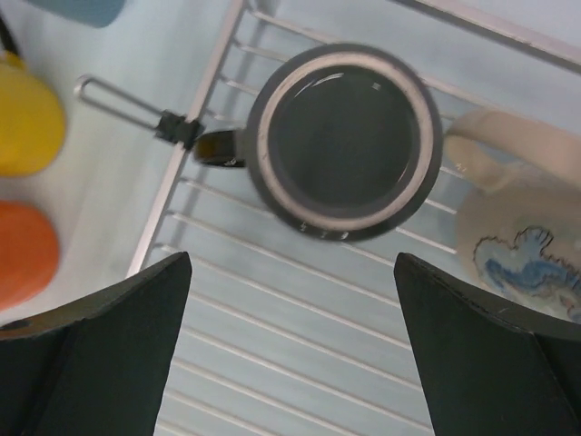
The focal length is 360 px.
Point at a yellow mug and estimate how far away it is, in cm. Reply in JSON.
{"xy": [31, 111], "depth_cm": 23.8}
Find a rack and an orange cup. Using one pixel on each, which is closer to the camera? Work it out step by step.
Rack: pixel (293, 345), depth ≈ 28.0 cm
Orange cup: pixel (29, 241), depth ≈ 24.8 cm
Comparison: 24.8 < 28.0
Closer to the camera: orange cup
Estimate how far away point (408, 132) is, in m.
0.14
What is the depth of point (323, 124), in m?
0.14
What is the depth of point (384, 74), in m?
0.14
